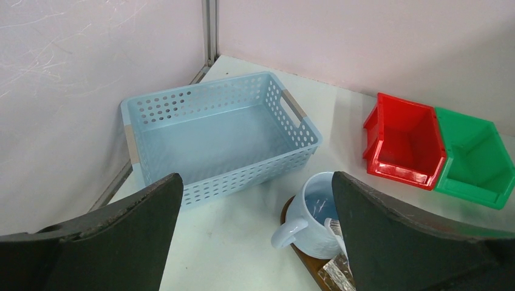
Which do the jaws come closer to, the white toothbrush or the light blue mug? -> white toothbrush
